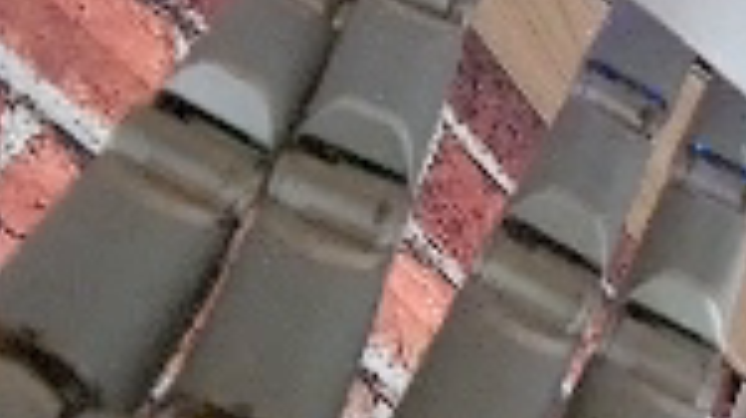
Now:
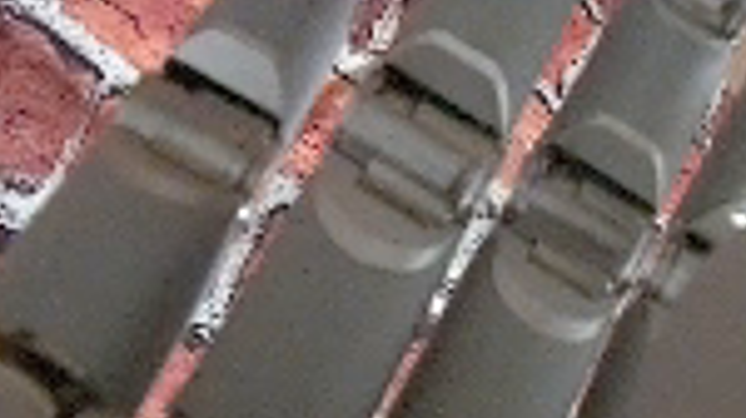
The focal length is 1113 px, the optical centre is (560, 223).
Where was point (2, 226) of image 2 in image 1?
out of view
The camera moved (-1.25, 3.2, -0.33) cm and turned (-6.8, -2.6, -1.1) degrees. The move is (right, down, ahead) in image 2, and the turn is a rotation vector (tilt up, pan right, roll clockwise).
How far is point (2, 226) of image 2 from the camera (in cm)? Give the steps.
Match in image 1: out of view, so can't triangulate
Estimated depth ≈ 44.7 cm
